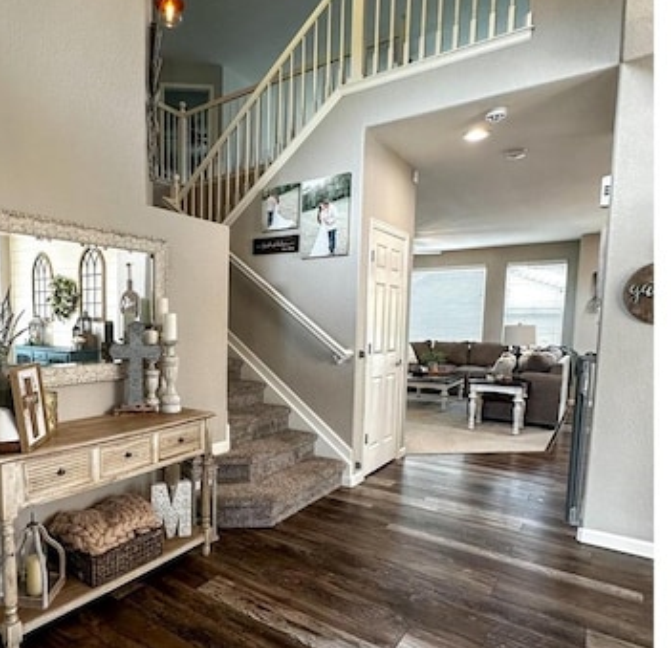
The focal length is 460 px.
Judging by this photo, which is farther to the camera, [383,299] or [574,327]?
[574,327]

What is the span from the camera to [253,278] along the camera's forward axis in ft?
12.7

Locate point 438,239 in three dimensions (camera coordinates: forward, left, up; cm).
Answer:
(802, -187, 135)

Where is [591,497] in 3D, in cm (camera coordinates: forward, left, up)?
(245, -150, -102)

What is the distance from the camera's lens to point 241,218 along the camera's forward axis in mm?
4164

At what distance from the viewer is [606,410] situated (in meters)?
2.42

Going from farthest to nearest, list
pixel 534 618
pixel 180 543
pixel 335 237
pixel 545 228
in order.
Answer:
1. pixel 545 228
2. pixel 335 237
3. pixel 180 543
4. pixel 534 618

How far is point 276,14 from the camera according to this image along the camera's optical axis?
5.57m

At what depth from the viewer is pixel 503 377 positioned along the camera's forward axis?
5.78 m

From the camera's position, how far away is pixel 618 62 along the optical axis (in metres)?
2.48

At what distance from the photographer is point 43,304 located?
2.13 metres

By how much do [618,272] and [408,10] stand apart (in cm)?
239

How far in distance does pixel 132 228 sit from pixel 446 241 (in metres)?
6.51

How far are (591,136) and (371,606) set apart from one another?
3.49m

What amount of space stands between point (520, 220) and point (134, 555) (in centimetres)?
603

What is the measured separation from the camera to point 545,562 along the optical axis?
223cm

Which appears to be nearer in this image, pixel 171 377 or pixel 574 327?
pixel 171 377

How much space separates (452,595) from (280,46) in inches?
248

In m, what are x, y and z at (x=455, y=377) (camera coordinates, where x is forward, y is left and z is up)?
(6.68, -1.85, -0.86)

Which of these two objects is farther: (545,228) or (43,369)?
(545,228)

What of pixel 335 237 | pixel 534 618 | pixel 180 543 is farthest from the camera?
pixel 335 237

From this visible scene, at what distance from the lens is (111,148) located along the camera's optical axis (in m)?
2.43

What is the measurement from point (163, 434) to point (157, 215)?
1148 millimetres
